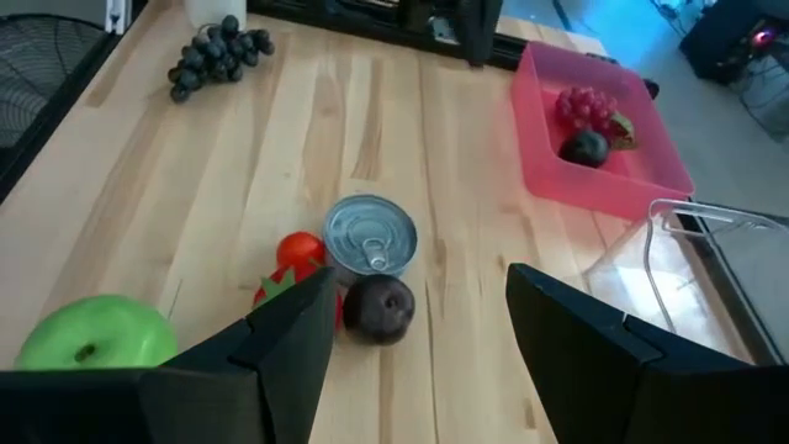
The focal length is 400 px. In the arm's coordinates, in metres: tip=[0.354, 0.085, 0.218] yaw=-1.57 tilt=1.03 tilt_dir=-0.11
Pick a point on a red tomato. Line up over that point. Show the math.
Red tomato: at (300, 248)
Going straight down, the gripper lands at: (348, 437)
Gap right in the picture ≈ -0.052 m
Gap up in the picture ≈ 0.133 m
Picture right, in the arm's axes = (cos(yaw), sin(yaw)) = (cos(-1.57), sin(-1.57)) = (0.001, -1.000)
Picture up, in the arm's axes = (-sin(yaw), cos(yaw)) = (1.000, 0.001)
Move = gap right × picture right + gap up × picture up = -0.052 × (0.001, -1.000) + 0.133 × (1.000, 0.001) = (0.133, 0.052) m
Goal = tip + move = (0.354, 0.085) + (0.133, 0.052) = (0.487, 0.137) m
Distance to move = √(0.133² + 0.052²) = 0.143 m
Lined up before moving (within 0.02 m)? 0.143 ≥ 0.02, so no
